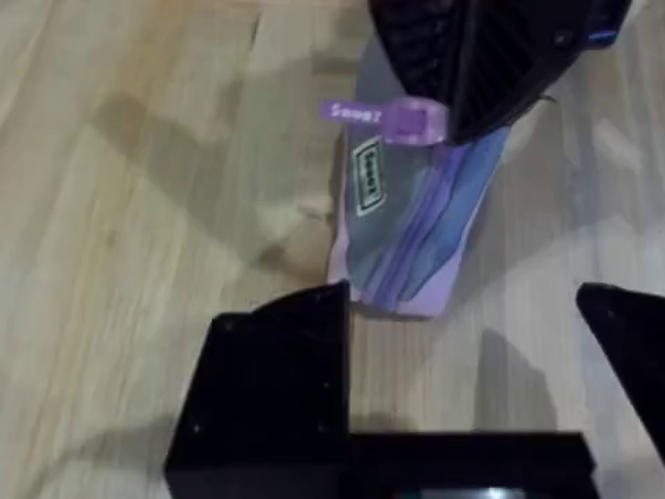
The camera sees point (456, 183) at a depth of 22.9cm.
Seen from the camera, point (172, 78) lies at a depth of 34.4cm.
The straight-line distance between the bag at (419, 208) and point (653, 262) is 19.7cm.
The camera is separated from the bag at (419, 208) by 23.0cm.
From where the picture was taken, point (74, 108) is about 32.9cm away.
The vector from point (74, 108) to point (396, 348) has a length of 25.2cm.
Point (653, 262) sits 32.4cm from the camera.
